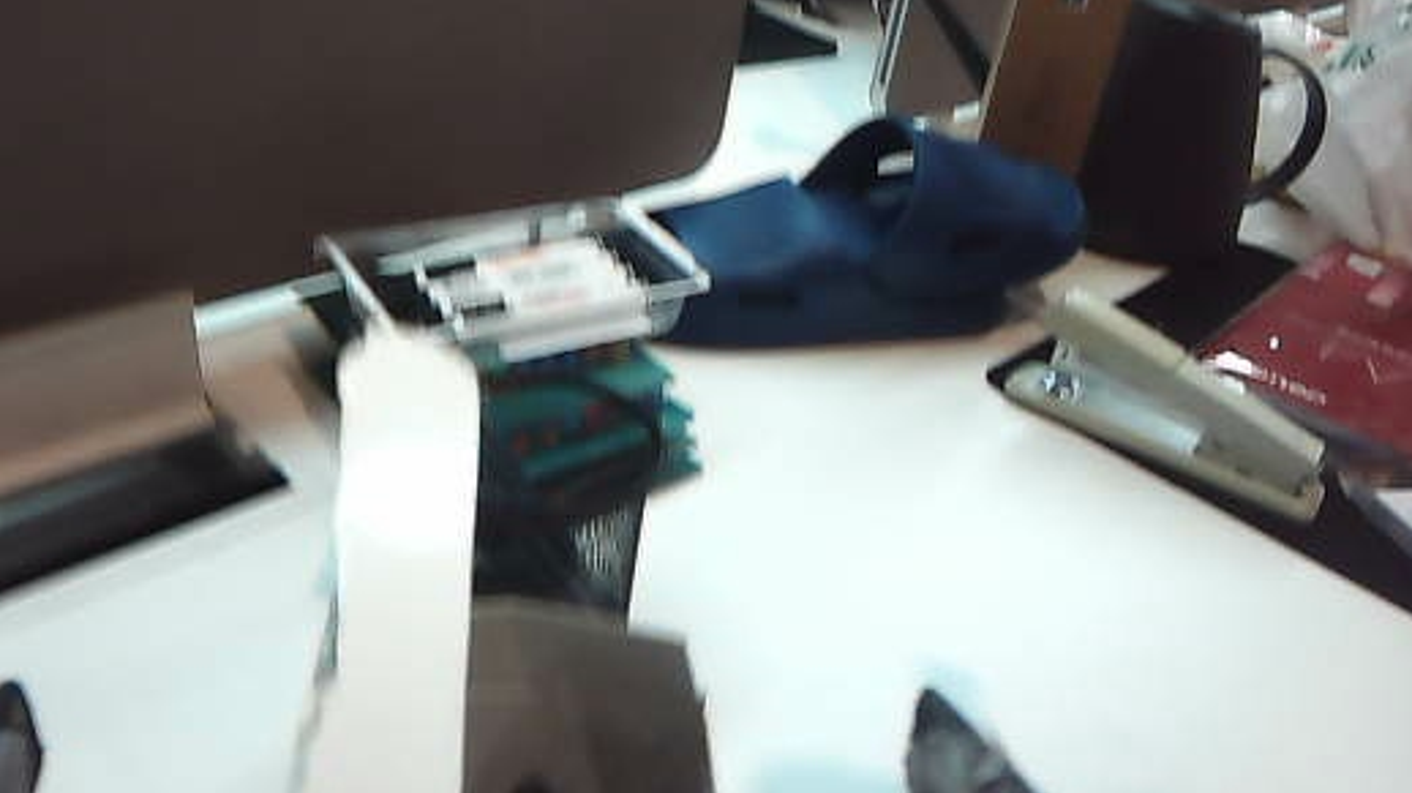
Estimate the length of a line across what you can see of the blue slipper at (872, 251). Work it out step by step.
True size ≈ 13.4 cm
Edge pixels: (865, 127), (878, 339)
Size in the image = √((878 − 865)² + (339 − 127)²) = 212 px
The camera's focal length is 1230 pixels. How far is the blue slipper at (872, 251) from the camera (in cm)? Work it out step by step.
Distance = focal length × true size / size in the image = 1230 × 13.4 / 212 = 77.7 cm
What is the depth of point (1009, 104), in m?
0.838
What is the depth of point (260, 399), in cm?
63.5
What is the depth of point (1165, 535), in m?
0.613
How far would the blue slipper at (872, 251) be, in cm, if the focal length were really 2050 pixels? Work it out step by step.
Distance = focal length × true size / size in the image = 2050 × 13.4 / 212 = 129.6 cm
